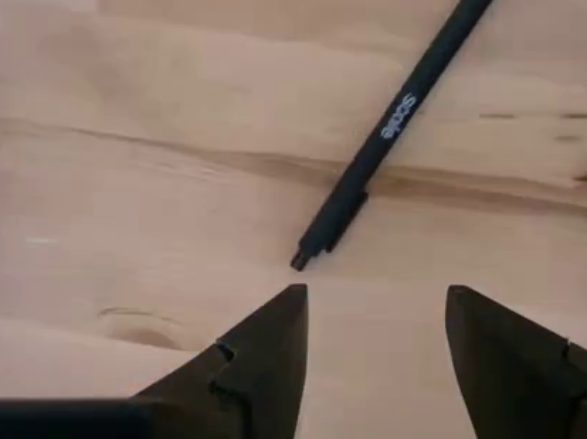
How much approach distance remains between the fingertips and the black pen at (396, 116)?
Approximately 8.6 cm.
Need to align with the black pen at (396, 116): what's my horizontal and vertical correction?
1.1 cm right, 3.2 cm up.
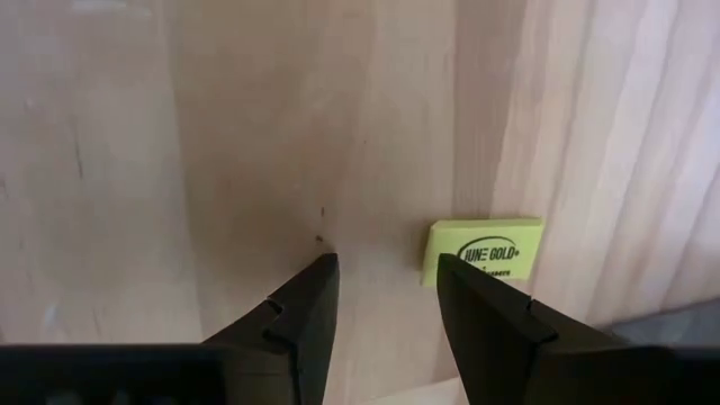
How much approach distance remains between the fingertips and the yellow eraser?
Approximately 1.1 cm.
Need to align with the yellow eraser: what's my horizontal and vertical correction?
3.1 cm right, 0.0 cm up.
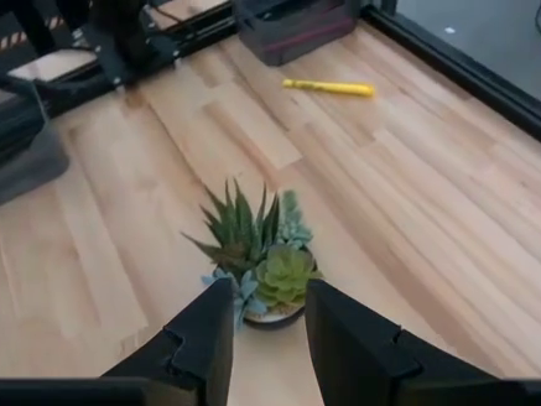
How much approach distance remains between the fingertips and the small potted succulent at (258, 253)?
Approximately 24.9 cm.
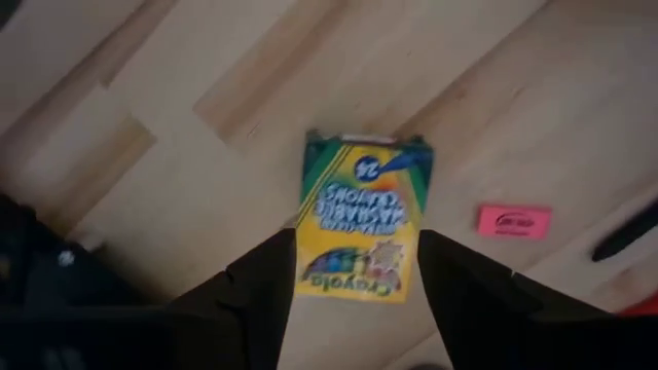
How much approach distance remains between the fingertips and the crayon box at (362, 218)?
Approximately 8.0 cm.
